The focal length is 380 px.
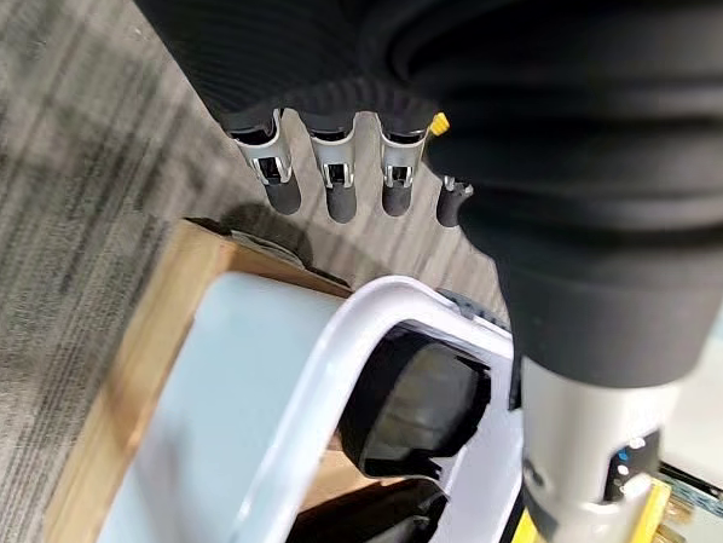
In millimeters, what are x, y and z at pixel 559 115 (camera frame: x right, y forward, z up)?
(25, 50, 20)

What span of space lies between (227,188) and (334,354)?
51.7 cm

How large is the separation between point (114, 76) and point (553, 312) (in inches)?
25.67

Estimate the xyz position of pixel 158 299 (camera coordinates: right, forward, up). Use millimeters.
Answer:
(-287, 542, -40)

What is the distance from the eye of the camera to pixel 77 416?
1.854ft

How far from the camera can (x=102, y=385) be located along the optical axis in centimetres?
57.8

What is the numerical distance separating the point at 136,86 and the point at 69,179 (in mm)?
157

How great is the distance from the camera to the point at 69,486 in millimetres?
527

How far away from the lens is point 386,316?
236mm

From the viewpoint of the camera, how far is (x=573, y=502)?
2.77 inches

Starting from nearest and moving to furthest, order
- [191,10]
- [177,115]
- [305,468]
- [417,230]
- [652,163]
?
[652,163]
[191,10]
[305,468]
[177,115]
[417,230]

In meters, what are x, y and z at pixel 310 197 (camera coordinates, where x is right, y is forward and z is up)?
(-0.103, 0.772, 0.147)

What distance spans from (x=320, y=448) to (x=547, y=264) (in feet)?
0.687

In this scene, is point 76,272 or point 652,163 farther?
point 76,272

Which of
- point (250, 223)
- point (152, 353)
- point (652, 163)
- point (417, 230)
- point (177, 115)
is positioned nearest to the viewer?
point (652, 163)

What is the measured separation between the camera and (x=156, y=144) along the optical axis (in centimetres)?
57.9

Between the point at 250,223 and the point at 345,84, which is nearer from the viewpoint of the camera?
the point at 345,84

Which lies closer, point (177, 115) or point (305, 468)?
point (305, 468)

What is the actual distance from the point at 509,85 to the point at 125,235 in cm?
63.4

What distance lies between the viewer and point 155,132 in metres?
0.575

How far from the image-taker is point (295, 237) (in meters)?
0.766

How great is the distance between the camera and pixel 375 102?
0.091 m

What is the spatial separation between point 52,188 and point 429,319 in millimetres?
527
